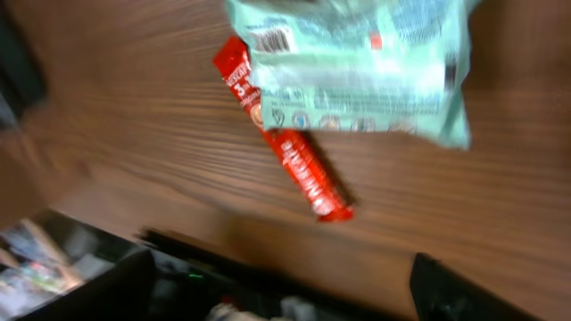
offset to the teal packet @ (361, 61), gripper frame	3.6 cm right; 5.7 cm up; 6.8 cm forward
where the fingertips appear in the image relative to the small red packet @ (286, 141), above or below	below
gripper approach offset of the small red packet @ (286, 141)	12.6 cm
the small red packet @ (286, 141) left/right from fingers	0.2 cm right
